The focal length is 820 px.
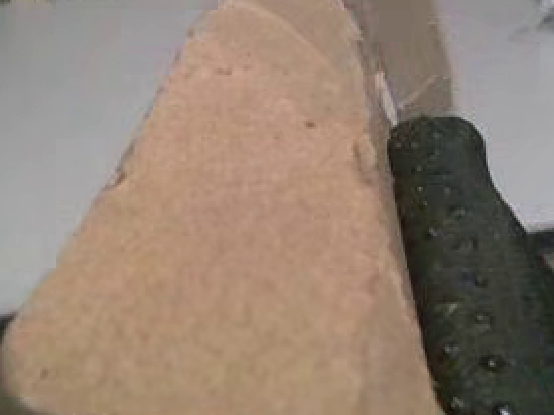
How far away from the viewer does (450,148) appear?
0.083 metres

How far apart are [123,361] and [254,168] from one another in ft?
0.059

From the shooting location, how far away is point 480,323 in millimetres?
70

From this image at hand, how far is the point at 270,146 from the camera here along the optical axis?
0.069 meters

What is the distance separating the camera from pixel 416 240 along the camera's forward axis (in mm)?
71

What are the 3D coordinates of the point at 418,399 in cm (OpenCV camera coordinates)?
(1.1, 1.5, 6.8)

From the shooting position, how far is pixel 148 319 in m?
0.069

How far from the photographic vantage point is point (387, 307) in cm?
7.0

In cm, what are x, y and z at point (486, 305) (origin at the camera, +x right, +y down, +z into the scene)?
(1.8, 0.8, 6.9)

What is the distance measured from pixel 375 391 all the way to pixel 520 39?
62.1 centimetres

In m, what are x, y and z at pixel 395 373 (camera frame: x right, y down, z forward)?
(0.010, 0.013, 0.068)

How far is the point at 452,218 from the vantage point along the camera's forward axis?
0.072m

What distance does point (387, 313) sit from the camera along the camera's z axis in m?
0.070

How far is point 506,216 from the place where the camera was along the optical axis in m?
0.075
